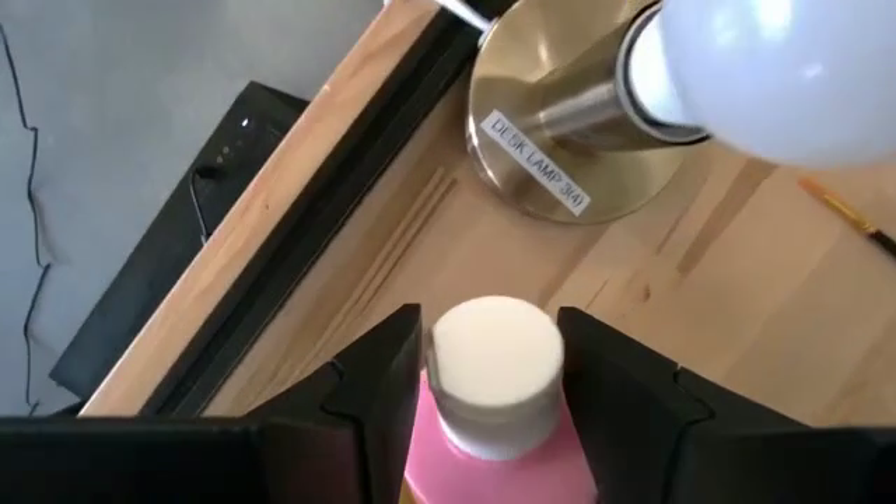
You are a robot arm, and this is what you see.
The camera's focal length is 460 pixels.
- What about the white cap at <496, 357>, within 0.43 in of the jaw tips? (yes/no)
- no
